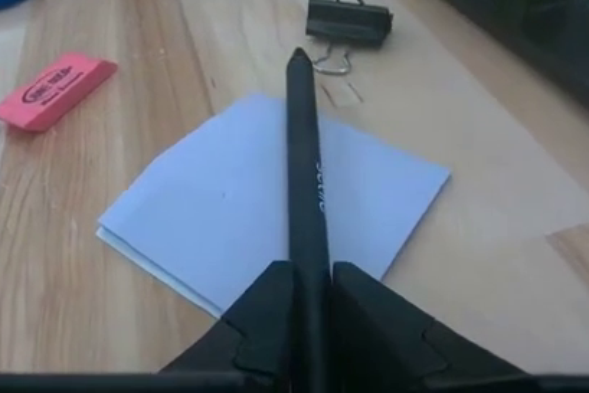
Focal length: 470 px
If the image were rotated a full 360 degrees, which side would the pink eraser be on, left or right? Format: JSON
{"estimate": "left"}
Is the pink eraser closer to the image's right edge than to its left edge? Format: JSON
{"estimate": "no"}
